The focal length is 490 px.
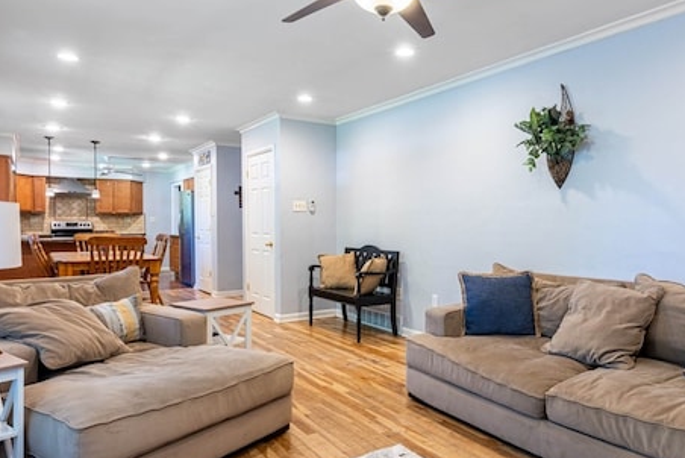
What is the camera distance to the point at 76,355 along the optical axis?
8.36ft

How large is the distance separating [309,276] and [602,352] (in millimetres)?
3849

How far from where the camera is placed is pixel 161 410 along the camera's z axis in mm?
2127

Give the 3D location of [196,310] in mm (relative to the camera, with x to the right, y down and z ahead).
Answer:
(-1044, 588, 3610)

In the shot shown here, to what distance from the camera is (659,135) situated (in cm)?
286

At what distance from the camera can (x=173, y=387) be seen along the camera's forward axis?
88.0 inches

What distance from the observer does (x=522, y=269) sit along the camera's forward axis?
12.3 feet

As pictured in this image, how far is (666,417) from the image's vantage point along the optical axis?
1.81 meters

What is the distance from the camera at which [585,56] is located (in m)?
3.27

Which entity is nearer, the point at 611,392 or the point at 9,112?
the point at 611,392

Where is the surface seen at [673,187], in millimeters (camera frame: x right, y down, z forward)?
(2017, -254, 2791)

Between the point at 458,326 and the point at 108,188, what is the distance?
967cm

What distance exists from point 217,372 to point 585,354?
1.93 m

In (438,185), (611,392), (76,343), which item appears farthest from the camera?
(438,185)

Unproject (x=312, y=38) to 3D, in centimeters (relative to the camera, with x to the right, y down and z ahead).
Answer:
(-19, -130, 338)

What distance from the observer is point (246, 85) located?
181 inches

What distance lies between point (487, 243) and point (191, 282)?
22.7 feet

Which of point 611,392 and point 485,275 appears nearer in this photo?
point 611,392

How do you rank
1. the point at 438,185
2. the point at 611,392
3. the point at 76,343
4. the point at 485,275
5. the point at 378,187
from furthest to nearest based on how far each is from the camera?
the point at 378,187 > the point at 438,185 > the point at 485,275 > the point at 76,343 > the point at 611,392

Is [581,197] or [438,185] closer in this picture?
[581,197]

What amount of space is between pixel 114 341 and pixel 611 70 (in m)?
3.50

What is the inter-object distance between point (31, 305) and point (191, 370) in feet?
3.33

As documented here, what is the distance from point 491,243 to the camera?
4010 millimetres
